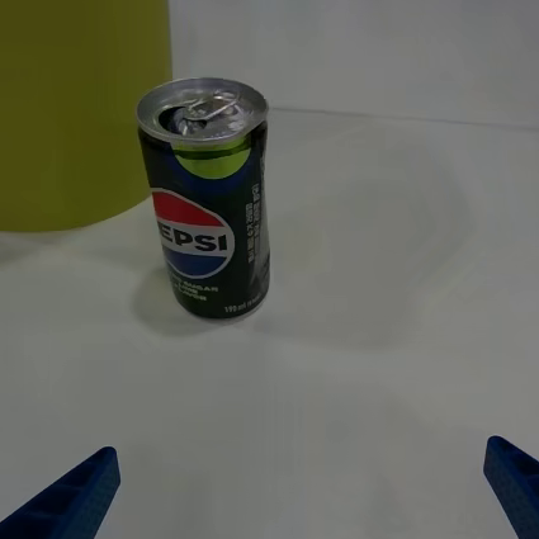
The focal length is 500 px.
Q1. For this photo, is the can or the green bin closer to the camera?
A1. the can

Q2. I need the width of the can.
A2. 0.047 meters

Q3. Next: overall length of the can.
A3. 0.112 meters

